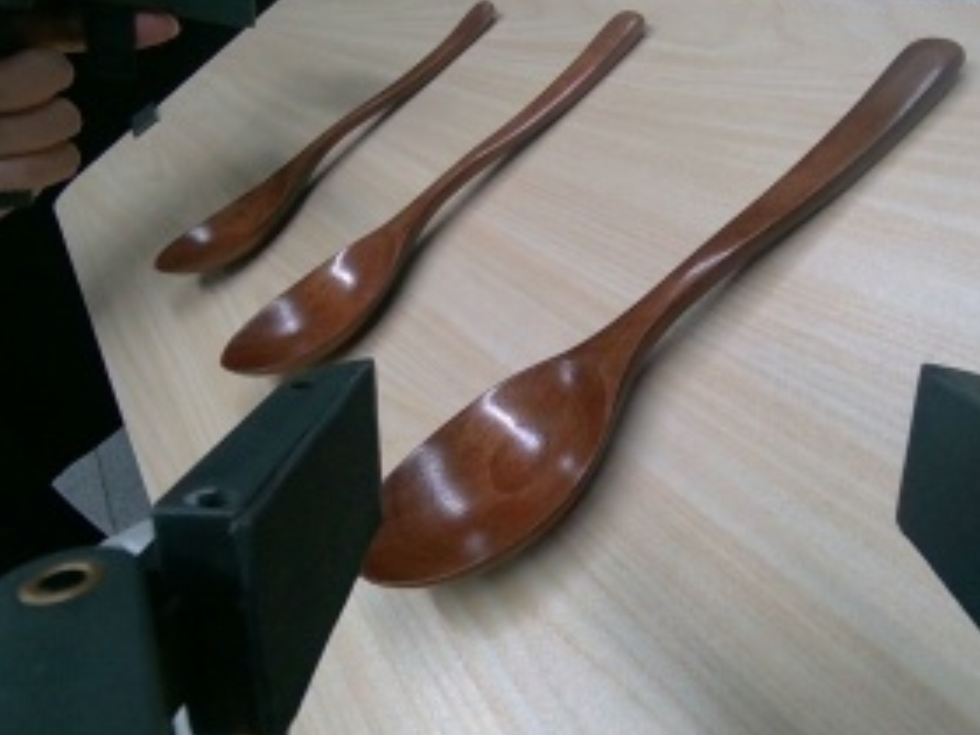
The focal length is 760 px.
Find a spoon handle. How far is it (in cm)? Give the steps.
Pixel: (918, 78)
Edges: (613, 359), (954, 47)
Apparent size = √((954 − 613)² + (359 − 47)²) = 462 px
Physical size ≈ 11.1 cm
Depth = focal length × physical size / apparent size = 760 × 11.1 / 462 = 18.3 cm
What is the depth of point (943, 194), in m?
0.165
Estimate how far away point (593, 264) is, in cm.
20.7
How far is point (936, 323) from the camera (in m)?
0.147
